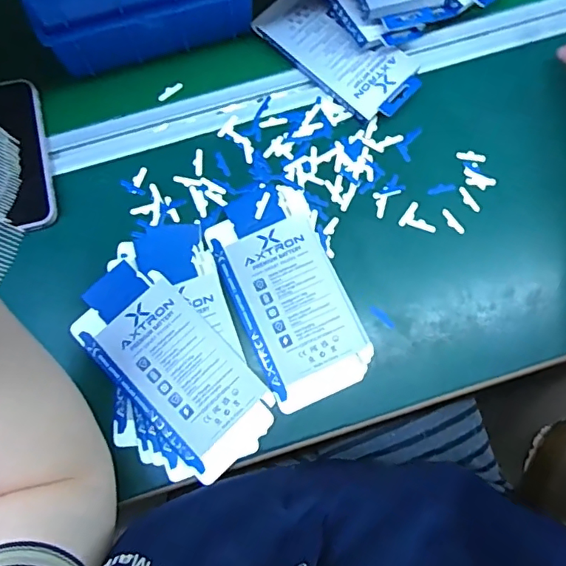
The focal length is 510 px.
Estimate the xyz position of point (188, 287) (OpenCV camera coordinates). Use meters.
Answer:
(-0.082, 0.004, 0.442)

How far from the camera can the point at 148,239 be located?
1.511 feet

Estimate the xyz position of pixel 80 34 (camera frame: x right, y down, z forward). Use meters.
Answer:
(-0.176, -0.216, 0.448)

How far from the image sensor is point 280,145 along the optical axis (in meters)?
0.482

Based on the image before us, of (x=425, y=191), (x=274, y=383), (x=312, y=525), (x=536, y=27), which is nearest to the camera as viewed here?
(x=312, y=525)

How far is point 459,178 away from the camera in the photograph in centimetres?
47.3

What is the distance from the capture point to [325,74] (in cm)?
48.8

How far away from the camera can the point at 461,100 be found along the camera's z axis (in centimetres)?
49.0

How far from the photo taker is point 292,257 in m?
0.450

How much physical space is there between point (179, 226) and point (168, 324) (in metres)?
0.092

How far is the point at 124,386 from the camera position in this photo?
0.427m

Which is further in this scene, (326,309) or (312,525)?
(326,309)

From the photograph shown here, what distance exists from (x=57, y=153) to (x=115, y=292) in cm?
15.4

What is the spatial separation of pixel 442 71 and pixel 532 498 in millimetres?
440

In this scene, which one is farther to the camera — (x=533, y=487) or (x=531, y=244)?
(x=533, y=487)

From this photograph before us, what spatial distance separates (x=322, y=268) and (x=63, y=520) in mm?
273

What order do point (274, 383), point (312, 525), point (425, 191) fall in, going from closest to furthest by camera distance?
point (312, 525) < point (274, 383) < point (425, 191)

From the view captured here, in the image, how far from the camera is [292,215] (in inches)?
18.16

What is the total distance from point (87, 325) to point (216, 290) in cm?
11.2

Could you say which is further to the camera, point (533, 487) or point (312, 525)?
point (533, 487)

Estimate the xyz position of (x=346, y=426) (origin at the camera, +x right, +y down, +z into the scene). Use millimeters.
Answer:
(53, 121, 428)

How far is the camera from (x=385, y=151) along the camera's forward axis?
481mm

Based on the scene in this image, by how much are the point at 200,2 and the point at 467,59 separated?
0.259m
